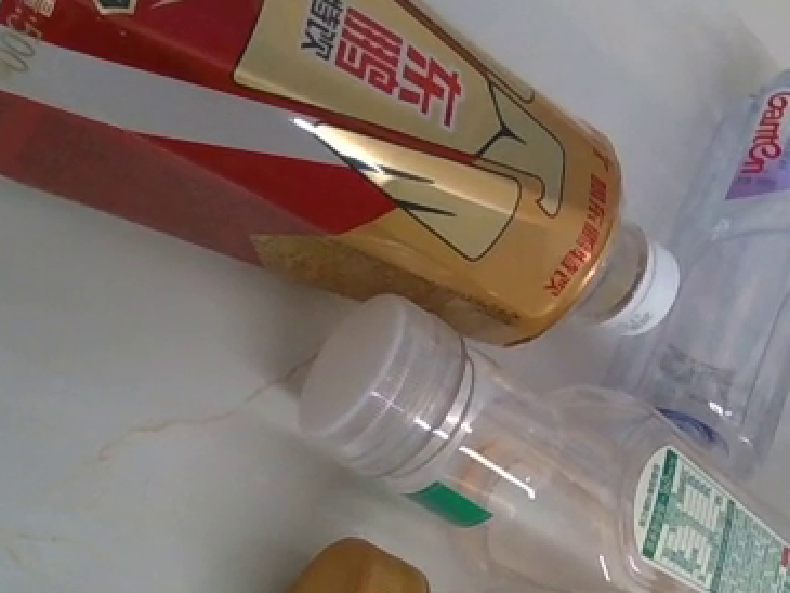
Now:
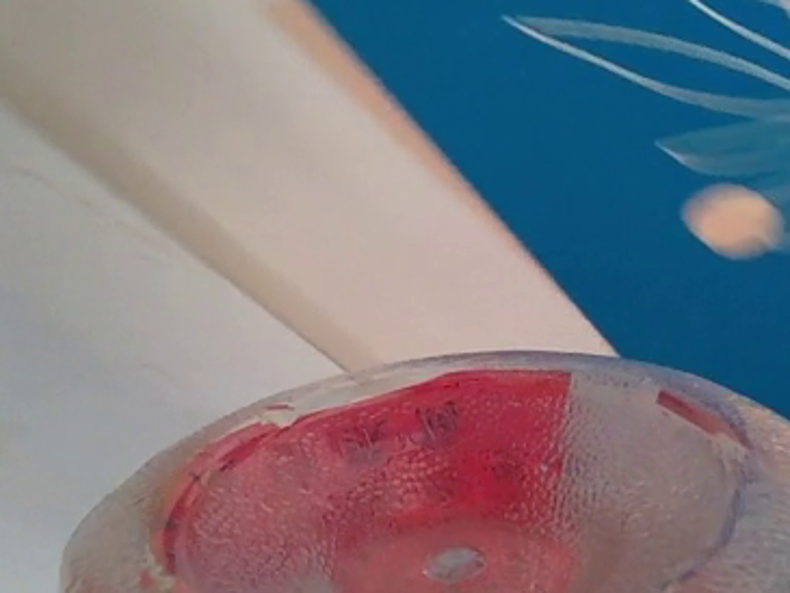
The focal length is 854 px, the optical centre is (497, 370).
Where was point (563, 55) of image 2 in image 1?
out of view
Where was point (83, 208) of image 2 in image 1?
out of view
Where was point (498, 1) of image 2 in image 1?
out of view
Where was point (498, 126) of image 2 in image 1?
out of view
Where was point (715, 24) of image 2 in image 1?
out of view
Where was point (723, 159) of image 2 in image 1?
out of view
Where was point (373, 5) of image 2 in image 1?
out of view
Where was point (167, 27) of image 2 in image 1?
out of view
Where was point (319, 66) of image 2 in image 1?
out of view
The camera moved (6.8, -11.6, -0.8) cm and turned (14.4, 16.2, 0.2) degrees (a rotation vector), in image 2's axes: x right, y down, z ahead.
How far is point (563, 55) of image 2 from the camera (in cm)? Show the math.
In image 1: out of view, so can't triangulate
Depth by eye: about 31.5 cm
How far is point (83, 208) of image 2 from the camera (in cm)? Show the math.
In image 1: out of view, so can't triangulate
Depth by eye: about 35.1 cm
